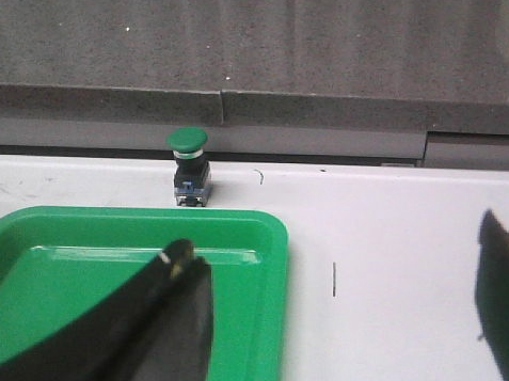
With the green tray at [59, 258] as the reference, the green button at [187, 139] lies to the right in the picture.
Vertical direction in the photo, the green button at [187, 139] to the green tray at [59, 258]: down.
